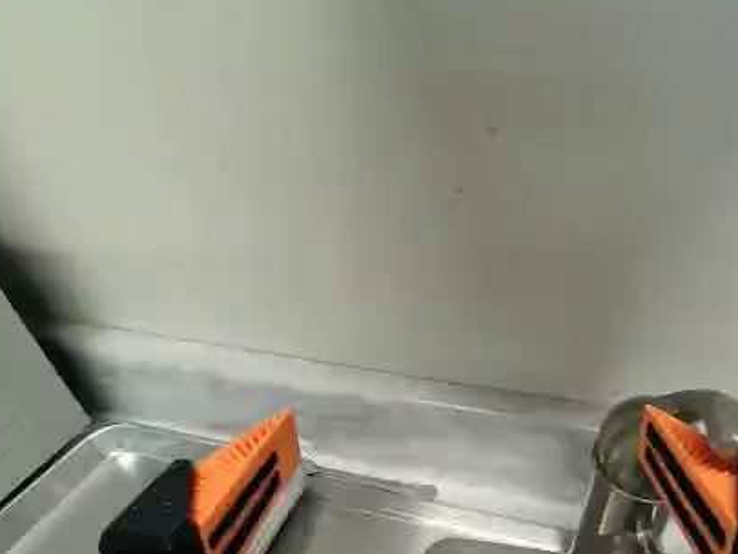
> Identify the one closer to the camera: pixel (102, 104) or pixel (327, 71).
Pixel (327, 71)
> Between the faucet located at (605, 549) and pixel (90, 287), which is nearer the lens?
The faucet located at (605, 549)
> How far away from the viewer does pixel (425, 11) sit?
9.5 inches
